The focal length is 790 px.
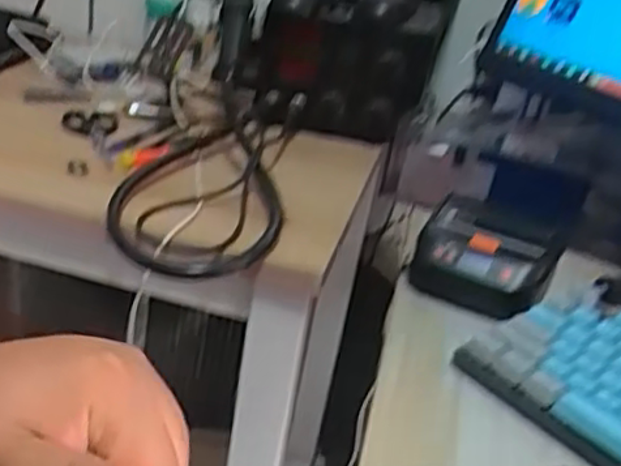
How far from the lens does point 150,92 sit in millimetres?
937

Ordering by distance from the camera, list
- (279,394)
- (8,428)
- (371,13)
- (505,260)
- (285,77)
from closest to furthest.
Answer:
(8,428)
(505,260)
(279,394)
(371,13)
(285,77)

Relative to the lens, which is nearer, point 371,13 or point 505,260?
point 505,260

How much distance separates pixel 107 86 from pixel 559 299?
0.62 metres

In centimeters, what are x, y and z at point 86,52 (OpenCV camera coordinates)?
(-29.6, -23.7, 102.8)

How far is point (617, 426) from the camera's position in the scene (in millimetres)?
501

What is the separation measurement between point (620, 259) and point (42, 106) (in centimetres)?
62.1

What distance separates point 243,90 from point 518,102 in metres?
0.33

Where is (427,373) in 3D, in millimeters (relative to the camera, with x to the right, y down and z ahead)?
(83, 104, 592)

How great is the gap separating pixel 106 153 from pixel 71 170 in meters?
0.05

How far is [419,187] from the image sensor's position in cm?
80.1

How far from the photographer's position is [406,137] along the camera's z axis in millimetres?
803

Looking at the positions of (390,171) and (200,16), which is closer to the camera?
(390,171)

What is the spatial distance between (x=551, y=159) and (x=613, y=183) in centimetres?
6.1

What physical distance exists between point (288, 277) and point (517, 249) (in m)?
0.18

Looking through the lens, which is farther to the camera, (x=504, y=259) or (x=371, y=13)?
(x=371, y=13)

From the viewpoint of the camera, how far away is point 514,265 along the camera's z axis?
2.056 feet

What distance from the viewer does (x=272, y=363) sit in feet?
2.36

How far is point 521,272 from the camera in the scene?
0.63 m

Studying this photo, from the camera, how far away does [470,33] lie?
95.8 centimetres

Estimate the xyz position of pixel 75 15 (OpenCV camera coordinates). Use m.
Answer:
(-0.399, -0.367, 1.318)

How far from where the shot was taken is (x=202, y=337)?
2.414ft

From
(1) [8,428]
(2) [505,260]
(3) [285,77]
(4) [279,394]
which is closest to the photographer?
(1) [8,428]
